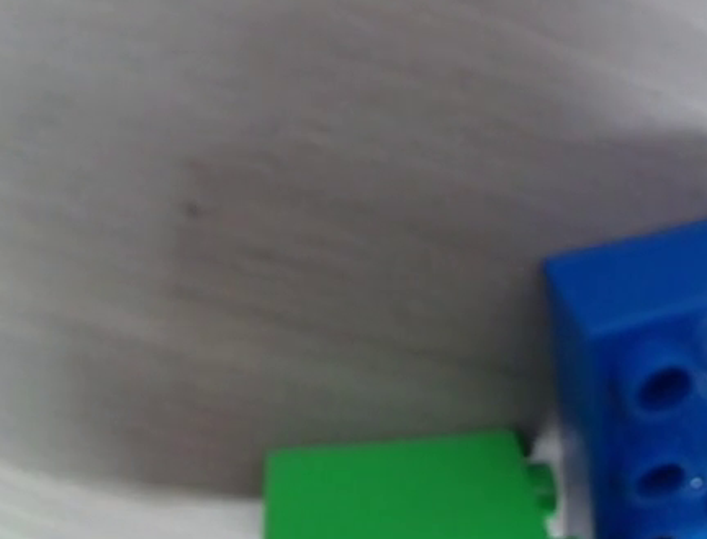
Question: Can you tell how far point [79, 302] is from the camera, in centimetres? Round it. Spell it out.
Answer: Nine centimetres.

Question: Is the distance from the camera to point [2, 377] smaller than the distance from the camera to the blue lego at [686, 384]?
Answer: No.

Question: How far back from the lens is point [357, 521], in centimetres? Round it. Spell it out.
Answer: Nine centimetres.

Question: Compute the depth of point [295, 477] in camera coordinates. Answer in centimetres. Round it. Spell it out.
Answer: Ten centimetres.

Question: From the camera, how far is point [442, 338], in centimetres? Round it. Spell it out.
Answer: Ten centimetres.

